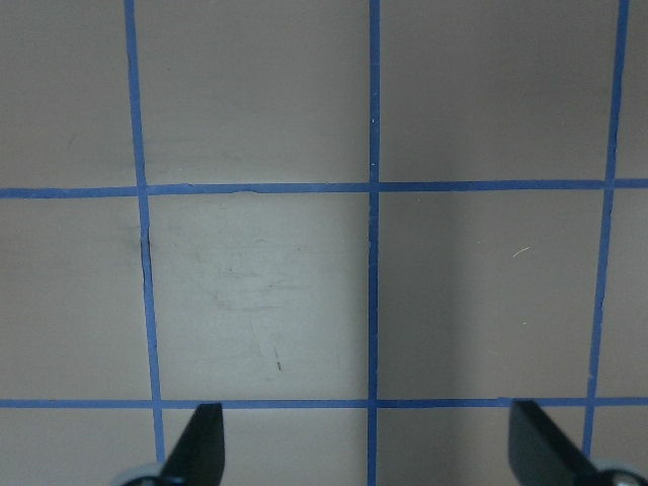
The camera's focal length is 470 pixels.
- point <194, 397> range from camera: 0.521 meters
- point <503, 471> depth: 0.530 meters
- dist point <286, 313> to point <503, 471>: 0.307 meters
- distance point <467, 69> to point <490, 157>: 0.090 meters
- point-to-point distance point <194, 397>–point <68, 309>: 0.167 meters
